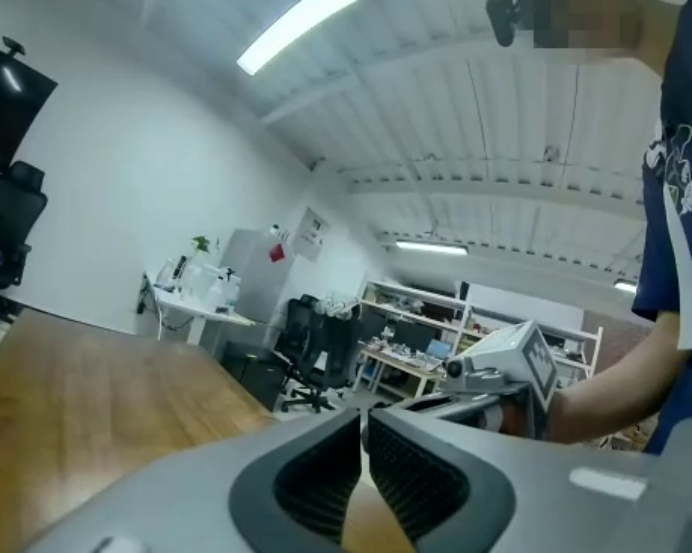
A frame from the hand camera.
Guess how far pixel <166, 430> is from the lens. I need it in m.
0.29

Does pixel <285, 164> appear closer to the camera than pixel <273, 287> in this picture?
no

Please tell me the depth of pixel <258, 299> as seen from the camera. I need it in m.
2.24

Distance from camera: which is greater, pixel <186, 311> or pixel <538, 161>?
pixel <538, 161>

Say the depth of pixel <392, 299>. I need it in m.
4.35

What is the Euclidean distance between pixel <538, 161> and pixel <285, 164> in m?
2.87

